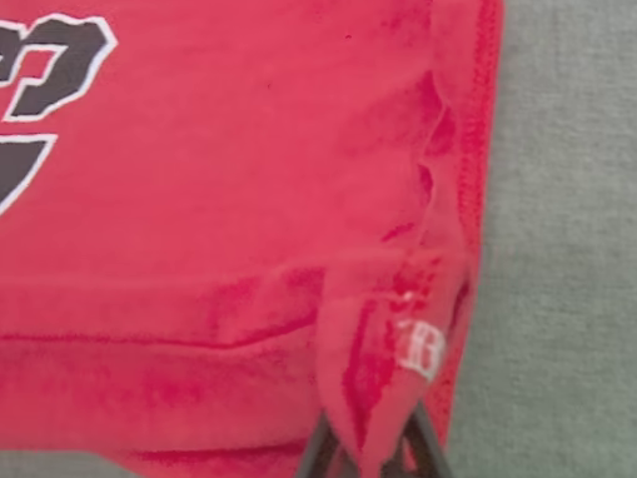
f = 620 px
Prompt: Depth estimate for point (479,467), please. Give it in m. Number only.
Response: 0.152

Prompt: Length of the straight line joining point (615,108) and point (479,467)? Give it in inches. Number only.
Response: 4.6

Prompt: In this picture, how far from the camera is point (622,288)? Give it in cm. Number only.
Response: 16.4

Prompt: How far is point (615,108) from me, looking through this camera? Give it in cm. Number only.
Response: 18.8

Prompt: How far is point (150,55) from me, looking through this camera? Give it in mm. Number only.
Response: 211

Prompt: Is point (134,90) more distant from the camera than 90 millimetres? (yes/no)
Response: yes

